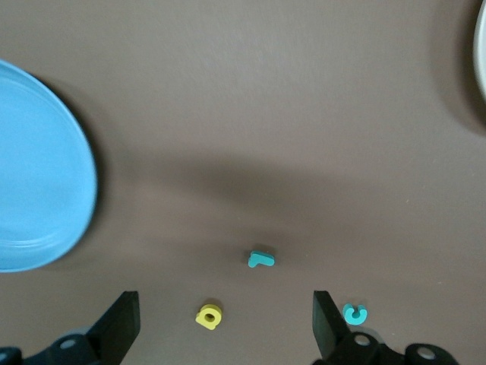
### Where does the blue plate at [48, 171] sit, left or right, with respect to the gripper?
Hmm, left.

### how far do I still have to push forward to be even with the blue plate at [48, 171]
That'd be 125 mm.

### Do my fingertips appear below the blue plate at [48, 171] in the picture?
Yes.

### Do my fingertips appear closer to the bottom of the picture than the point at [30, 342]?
No.

